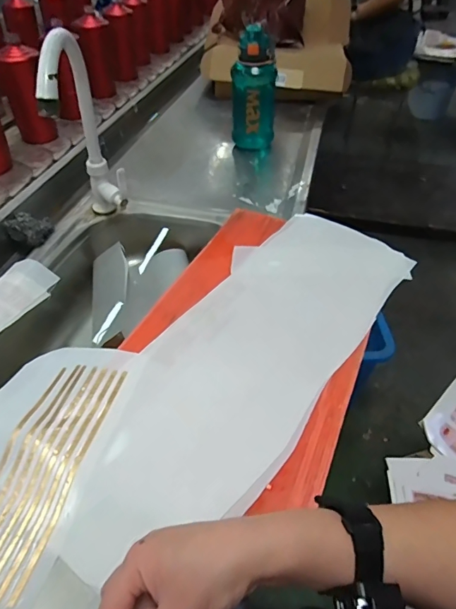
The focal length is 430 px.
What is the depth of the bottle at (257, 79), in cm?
91.7
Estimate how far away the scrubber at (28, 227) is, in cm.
70.5
